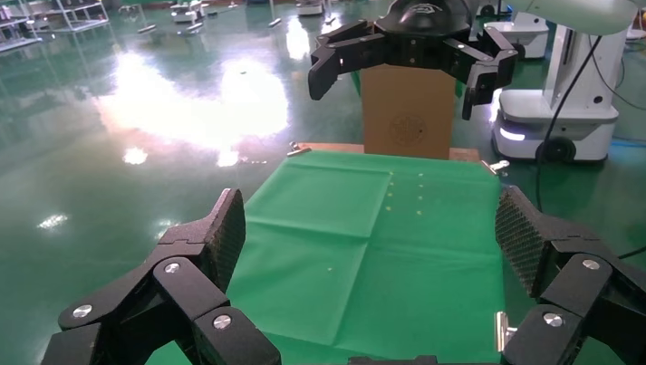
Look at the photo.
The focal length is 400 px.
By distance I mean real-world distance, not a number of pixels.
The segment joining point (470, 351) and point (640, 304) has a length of 52.9 cm.
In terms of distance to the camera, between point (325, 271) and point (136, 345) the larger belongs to point (325, 271).
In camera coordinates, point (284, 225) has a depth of 79.4 cm.
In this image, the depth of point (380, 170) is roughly 95.9 cm.
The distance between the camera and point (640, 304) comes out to 9.3 cm.
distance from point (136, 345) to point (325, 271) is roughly 60.4 cm
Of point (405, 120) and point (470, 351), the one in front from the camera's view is point (470, 351).
